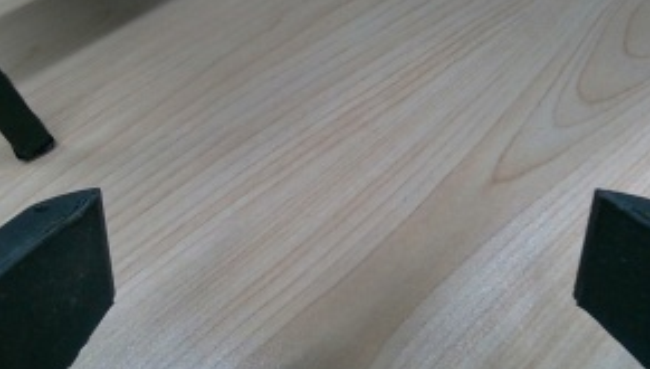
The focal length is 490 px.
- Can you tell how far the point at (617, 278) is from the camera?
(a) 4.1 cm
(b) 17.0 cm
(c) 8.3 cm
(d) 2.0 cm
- c
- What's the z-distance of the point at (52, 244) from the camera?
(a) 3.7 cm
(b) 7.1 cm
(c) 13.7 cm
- b
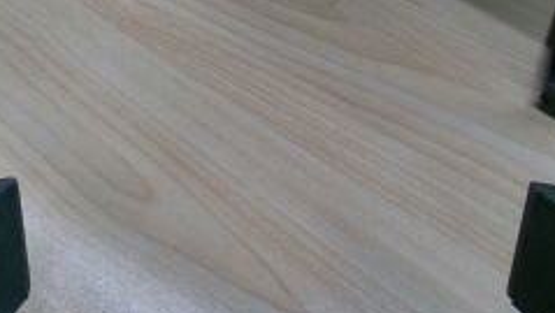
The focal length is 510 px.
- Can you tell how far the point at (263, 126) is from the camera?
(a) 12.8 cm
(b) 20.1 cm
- a
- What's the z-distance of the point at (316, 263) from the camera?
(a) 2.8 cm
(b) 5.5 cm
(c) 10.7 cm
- c
